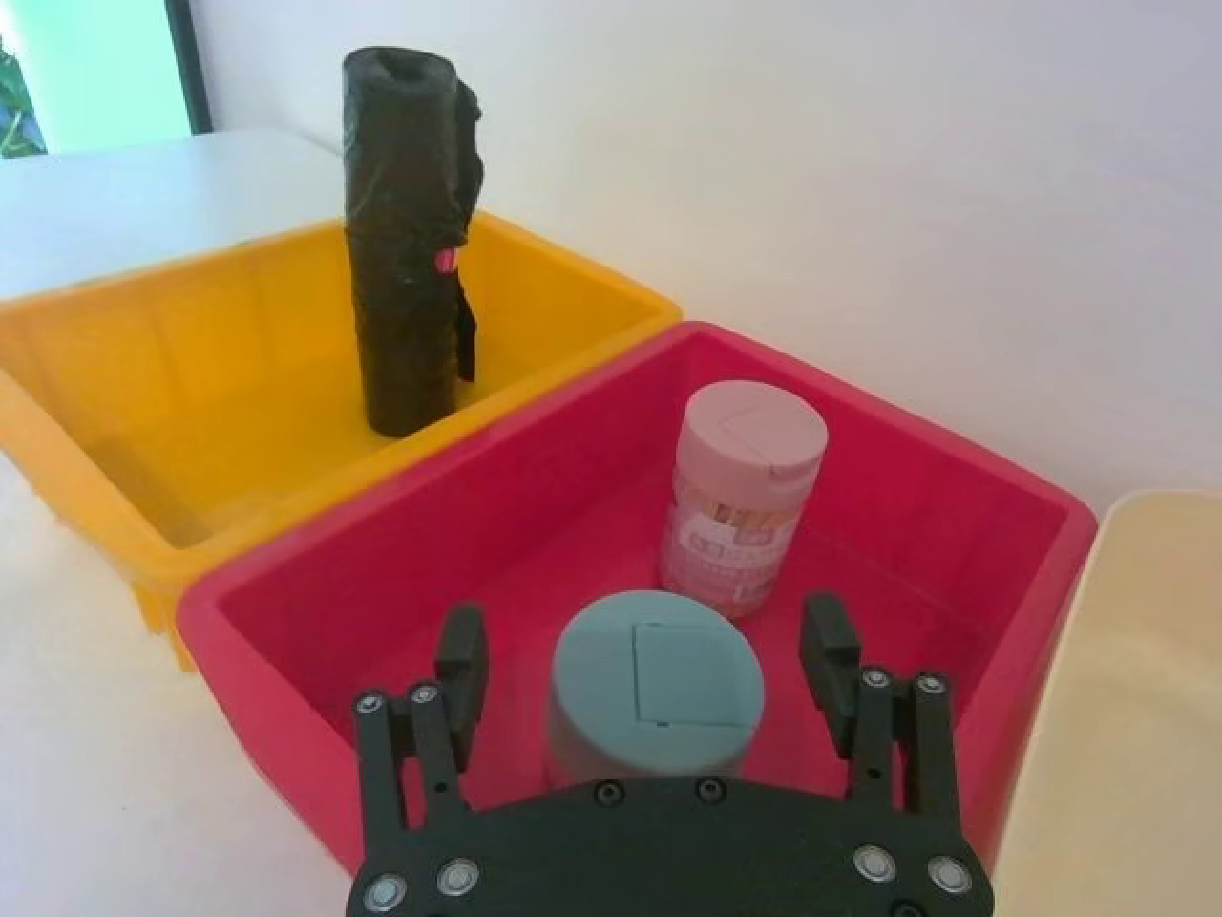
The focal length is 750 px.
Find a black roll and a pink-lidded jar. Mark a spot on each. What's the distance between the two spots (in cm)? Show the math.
Black roll: pixel (413, 170), depth: about 26.3 cm
Pink-lidded jar: pixel (753, 440), depth: about 24.5 cm
Difference in the image plane: about 15.0 cm
Depth difference = 26.3 - 24.5 = 1.8 cm
Straight-line distance = sqrt(difference in the image plane^2 + depth difference^2) = sqrt(15.0^2 + 1.8^2) = 15.1 cm
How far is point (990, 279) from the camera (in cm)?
33.4
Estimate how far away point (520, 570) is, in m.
0.293
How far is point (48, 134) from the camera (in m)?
1.051
